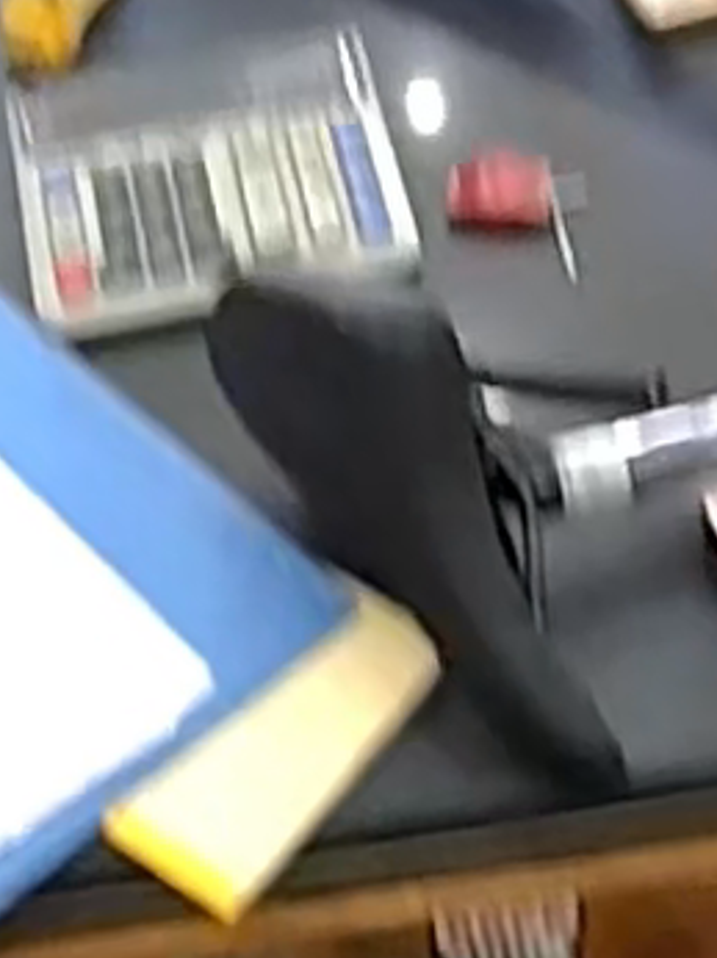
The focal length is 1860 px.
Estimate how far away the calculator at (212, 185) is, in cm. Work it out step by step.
Edges: (19, 219), (397, 154)
Actual size ~ 19.7 cm
Apparent size = sqrt((397 - 19)**2 + (219 - 154)**2) = 384 px
Distance from the camera = focal length * actual size / apparent size = 1860 * 19.7 / 384 = 95.4 cm
